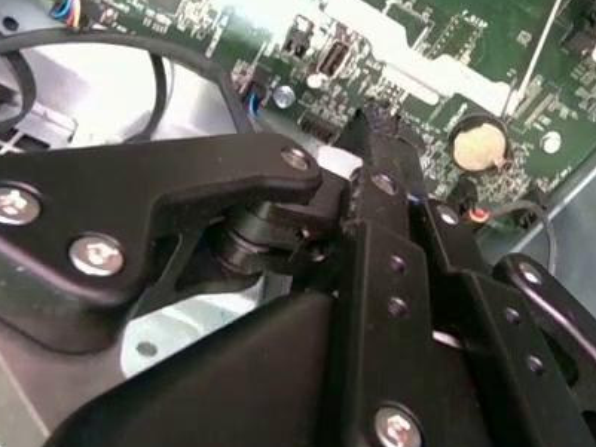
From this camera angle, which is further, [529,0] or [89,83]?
[89,83]

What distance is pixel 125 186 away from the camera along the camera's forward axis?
8.4 centimetres

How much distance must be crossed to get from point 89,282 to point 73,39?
155 mm

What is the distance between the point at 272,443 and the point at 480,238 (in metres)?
0.215

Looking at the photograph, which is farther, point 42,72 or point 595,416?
point 42,72

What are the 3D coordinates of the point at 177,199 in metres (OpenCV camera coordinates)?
(-0.018, -0.004, 0.088)

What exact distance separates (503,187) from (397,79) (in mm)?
64

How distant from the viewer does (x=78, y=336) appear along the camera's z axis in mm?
69

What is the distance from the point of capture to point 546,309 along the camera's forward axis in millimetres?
109

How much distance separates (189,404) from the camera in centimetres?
6.4

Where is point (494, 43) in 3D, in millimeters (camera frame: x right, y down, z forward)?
(67, -61, 193)

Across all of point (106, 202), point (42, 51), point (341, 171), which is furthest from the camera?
point (42, 51)

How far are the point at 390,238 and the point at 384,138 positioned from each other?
5.6 cm

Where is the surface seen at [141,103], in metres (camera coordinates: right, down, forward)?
(-0.062, -0.048, 0.236)

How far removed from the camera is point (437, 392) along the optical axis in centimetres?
7.2

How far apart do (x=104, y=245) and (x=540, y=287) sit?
8.2 centimetres

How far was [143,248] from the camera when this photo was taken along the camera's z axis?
0.248ft

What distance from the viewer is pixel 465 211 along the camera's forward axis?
0.711 feet

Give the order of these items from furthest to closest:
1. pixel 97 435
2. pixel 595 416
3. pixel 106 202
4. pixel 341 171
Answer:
pixel 341 171, pixel 595 416, pixel 106 202, pixel 97 435

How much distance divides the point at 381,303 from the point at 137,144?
0.045 meters

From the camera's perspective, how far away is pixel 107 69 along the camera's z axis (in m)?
0.228

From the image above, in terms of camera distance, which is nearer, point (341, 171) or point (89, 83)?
point (341, 171)

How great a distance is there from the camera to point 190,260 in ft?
0.355
